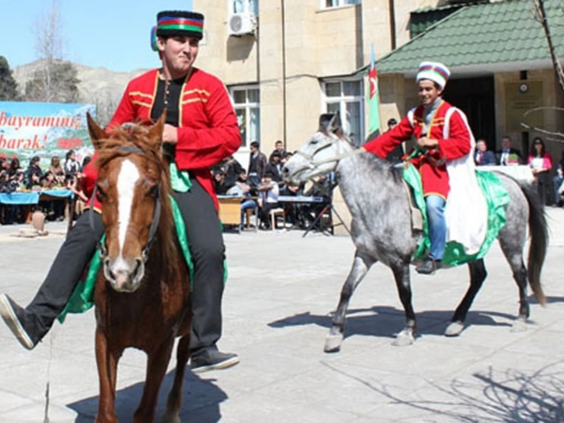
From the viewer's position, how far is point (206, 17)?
26506 mm

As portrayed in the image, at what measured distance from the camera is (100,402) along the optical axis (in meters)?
4.41

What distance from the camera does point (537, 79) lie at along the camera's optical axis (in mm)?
20026

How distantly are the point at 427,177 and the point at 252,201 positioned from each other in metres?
13.0

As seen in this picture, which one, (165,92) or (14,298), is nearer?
(165,92)

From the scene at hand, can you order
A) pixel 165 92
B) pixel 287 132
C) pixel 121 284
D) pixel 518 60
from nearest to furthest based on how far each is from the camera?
pixel 121 284 < pixel 165 92 < pixel 518 60 < pixel 287 132

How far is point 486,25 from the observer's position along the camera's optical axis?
19429mm

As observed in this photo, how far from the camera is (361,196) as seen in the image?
7.84 meters

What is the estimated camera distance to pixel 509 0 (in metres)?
19.6

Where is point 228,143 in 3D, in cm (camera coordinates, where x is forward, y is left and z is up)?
(512, 33, 42)

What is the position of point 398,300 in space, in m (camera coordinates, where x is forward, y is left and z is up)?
(10.07, -1.41, -1.08)

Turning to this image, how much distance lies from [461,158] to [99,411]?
4.64m

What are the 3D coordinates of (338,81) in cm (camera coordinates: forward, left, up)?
(2441, -165, 381)

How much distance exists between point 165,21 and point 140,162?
139 cm

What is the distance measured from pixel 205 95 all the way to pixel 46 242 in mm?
14089

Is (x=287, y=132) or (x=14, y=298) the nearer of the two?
(x=14, y=298)

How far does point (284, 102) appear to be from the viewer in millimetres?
24532

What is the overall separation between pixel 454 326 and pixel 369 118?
1436cm

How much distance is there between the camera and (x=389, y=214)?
25.4 feet

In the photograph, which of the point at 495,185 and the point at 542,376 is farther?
the point at 495,185

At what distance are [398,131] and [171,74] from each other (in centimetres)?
351

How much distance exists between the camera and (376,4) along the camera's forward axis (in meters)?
22.5

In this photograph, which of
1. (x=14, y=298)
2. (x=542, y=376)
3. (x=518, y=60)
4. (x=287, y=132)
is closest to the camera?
(x=542, y=376)
